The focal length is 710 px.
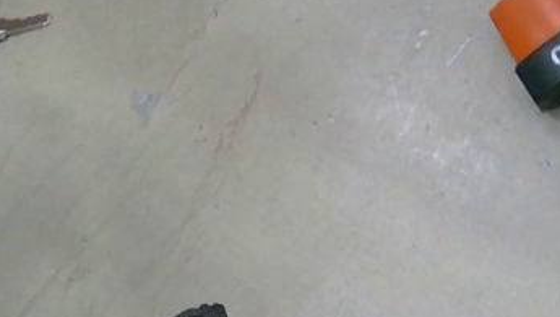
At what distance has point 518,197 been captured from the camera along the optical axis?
0.838ft

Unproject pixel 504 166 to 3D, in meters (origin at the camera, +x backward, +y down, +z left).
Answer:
(-0.260, 0.003, -0.085)

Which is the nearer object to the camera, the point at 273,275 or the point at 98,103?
the point at 273,275

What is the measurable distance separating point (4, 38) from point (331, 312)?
9.03 inches

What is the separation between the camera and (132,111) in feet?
1.149

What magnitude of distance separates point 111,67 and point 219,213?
0.313 ft

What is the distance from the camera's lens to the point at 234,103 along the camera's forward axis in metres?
0.323

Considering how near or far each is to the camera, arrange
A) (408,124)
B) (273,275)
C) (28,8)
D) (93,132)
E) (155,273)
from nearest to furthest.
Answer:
(408,124)
(273,275)
(155,273)
(93,132)
(28,8)

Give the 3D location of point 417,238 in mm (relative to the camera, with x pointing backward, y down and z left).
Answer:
(-273, 31, -55)

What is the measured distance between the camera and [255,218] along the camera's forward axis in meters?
0.311

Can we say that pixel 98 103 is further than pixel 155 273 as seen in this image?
Yes

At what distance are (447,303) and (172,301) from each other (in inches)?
5.00

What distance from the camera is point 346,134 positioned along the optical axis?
29.4 centimetres

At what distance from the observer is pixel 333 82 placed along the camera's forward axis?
30.0 cm

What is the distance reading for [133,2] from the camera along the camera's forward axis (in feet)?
1.175

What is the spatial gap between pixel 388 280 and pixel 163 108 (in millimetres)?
136

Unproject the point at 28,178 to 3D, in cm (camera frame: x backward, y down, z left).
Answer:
(-37.7, 1.0, 12.2)

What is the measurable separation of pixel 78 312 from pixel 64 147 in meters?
0.080

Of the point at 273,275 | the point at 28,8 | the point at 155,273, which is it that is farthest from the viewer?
the point at 28,8

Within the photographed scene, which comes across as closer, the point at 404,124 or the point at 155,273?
the point at 404,124

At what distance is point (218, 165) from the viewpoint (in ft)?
1.061

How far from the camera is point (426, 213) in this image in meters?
0.273

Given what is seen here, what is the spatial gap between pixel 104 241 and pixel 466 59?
189 millimetres
